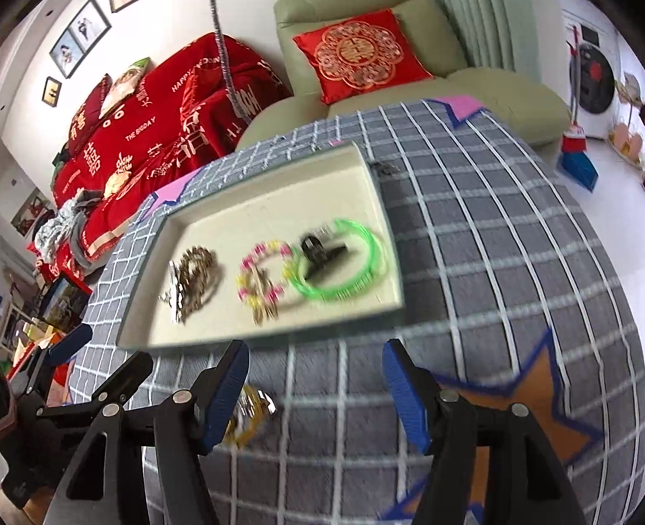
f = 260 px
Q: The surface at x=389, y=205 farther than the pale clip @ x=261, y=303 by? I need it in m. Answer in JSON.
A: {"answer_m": 0.045}
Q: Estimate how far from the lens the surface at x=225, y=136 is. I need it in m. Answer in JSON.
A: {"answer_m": 0.778}
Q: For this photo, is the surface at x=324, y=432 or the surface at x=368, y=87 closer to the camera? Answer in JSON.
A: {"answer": "surface at x=324, y=432"}
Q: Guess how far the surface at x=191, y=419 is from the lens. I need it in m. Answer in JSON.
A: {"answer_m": 0.064}
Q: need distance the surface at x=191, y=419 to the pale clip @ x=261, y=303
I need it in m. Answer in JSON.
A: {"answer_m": 0.134}
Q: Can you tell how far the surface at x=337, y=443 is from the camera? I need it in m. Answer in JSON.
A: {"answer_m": 0.135}
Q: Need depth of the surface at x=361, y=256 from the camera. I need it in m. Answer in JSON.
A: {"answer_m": 0.215}
